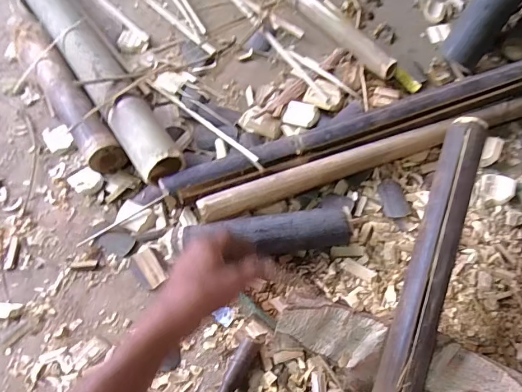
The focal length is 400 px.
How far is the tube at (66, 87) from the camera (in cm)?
70.1
